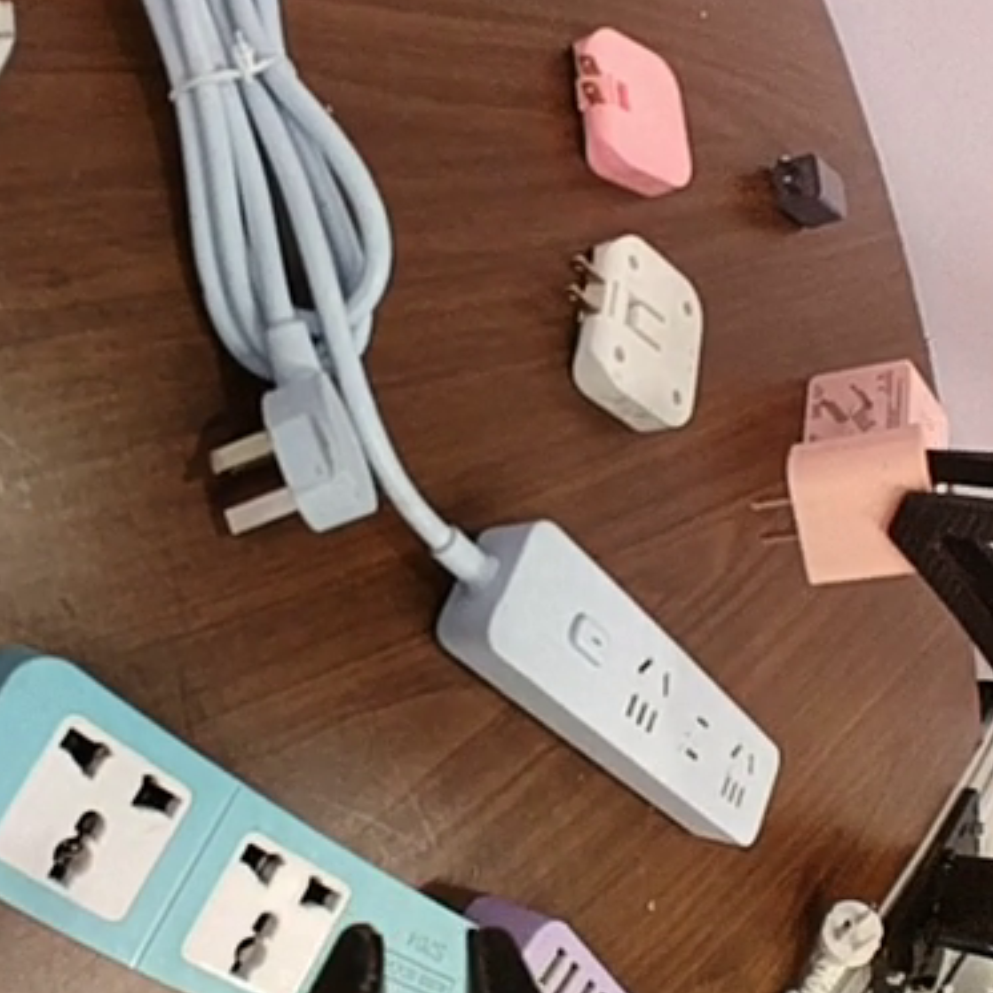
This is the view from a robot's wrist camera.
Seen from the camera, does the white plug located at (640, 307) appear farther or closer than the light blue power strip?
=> Farther.
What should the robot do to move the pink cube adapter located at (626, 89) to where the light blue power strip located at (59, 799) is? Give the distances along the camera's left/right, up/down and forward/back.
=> Left 0.156 meters, down 0.227 meters and back 0.171 meters.
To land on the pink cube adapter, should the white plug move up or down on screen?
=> Up.
